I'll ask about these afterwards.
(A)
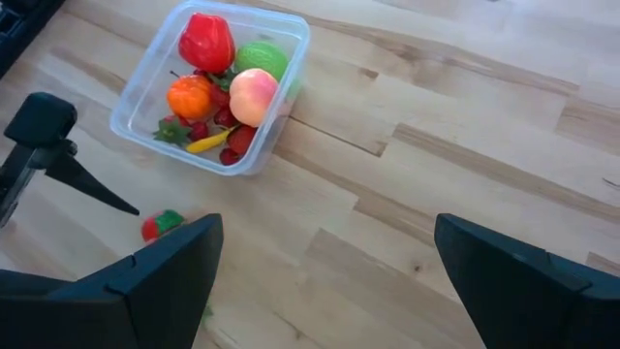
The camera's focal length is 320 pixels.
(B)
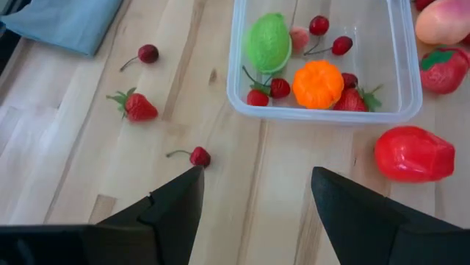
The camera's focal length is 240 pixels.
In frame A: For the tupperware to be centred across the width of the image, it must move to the right.
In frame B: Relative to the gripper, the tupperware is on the right.
